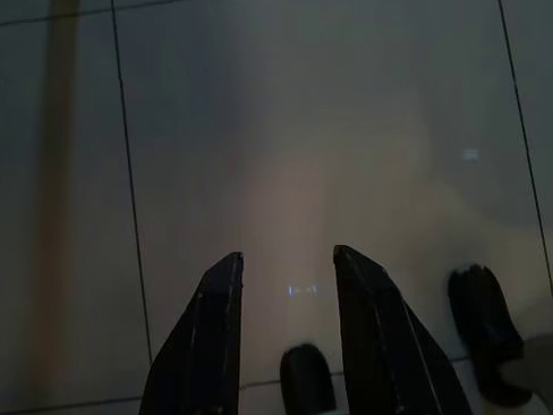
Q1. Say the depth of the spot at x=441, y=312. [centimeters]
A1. 63 cm.

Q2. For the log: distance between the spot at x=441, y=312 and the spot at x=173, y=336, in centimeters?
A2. It's about 61 cm.

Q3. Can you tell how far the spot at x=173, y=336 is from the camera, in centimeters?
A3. I'd say 8 cm.

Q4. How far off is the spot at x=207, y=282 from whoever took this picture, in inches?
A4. 4 in from the camera.

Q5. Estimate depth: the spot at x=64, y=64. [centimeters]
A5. The camera is 63 cm from the spot at x=64, y=64.

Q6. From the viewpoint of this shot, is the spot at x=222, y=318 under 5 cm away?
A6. no

